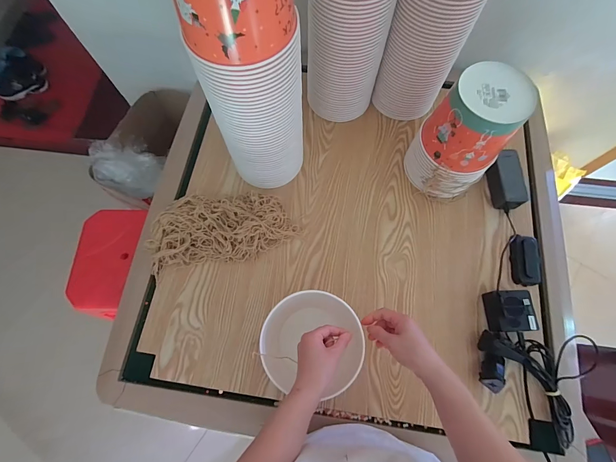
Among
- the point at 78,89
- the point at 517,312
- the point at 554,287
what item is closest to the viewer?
the point at 517,312

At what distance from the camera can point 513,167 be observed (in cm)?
66.5

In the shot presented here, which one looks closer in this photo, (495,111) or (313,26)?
(495,111)

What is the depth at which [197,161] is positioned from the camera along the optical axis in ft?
2.40

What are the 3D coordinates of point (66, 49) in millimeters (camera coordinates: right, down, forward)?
(-1386, -1041, 1719)

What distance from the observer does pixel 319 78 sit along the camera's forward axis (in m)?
0.69

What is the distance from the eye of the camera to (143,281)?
0.64 metres

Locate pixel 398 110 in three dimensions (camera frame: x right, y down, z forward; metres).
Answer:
(0.224, -0.299, 0.740)

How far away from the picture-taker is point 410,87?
682 millimetres

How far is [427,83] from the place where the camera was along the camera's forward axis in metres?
0.67

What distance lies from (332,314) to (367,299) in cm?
7.8

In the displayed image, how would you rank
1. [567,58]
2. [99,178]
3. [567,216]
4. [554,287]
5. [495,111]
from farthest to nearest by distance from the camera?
1. [567,216]
2. [567,58]
3. [99,178]
4. [554,287]
5. [495,111]

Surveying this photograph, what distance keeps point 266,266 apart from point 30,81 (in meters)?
1.98

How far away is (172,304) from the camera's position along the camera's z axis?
62.1cm

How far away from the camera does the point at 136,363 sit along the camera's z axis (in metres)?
0.59

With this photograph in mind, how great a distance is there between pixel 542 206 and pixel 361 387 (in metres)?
0.58

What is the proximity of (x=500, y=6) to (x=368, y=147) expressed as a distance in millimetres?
1127

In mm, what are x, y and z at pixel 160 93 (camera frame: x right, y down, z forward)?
(-535, -500, 1086)

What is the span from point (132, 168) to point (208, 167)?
0.40 m

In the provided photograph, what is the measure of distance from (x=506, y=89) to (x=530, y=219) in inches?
12.48

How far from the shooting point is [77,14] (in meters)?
0.89

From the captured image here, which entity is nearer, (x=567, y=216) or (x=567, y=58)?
(x=567, y=58)

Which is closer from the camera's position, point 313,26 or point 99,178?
point 313,26
